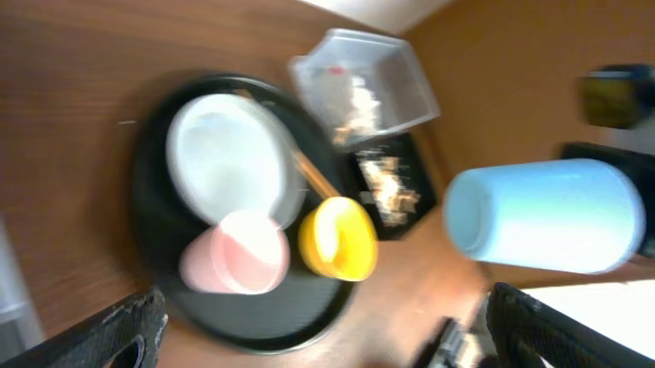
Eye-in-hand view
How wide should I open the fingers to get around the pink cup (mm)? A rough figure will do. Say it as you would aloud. Seventy millimetres
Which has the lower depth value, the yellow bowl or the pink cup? The pink cup
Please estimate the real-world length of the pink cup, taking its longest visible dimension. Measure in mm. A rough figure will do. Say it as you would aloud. Ninety-eight millimetres
